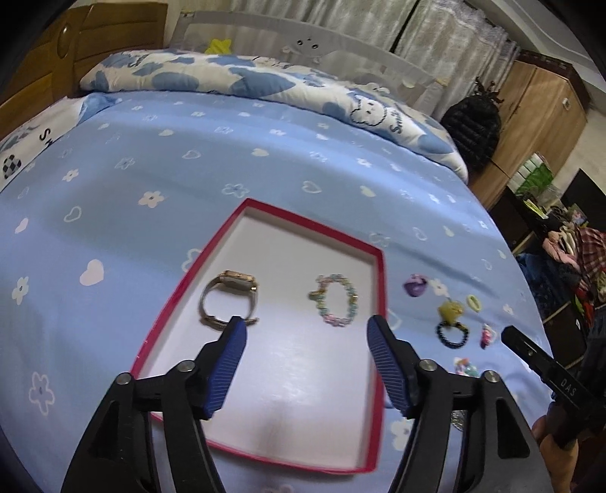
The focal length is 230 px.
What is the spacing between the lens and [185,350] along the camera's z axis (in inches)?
7.22

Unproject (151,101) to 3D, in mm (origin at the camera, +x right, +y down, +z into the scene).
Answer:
(-536, -547, 530)

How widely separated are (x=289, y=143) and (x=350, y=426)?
0.580 metres

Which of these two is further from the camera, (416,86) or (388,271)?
(416,86)

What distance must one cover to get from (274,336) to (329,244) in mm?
164

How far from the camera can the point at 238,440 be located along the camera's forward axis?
0.477ft

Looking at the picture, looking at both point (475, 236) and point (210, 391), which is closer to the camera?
point (210, 391)

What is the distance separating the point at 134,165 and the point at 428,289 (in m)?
0.578

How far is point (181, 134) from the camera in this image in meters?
0.433

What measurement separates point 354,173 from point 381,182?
0.262 ft

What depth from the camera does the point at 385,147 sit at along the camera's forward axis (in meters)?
0.790

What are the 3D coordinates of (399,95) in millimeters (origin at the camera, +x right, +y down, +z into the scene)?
(630, -1117, 1205)

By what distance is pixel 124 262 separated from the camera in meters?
0.214

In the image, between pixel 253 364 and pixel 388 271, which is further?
pixel 388 271

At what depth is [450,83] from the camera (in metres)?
1.457

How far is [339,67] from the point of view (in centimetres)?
111.5

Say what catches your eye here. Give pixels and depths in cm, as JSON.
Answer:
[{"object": "red tray", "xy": [378, 288], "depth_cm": 29.6}, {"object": "watch", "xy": [229, 299], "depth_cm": 23.5}]

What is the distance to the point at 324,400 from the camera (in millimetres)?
194
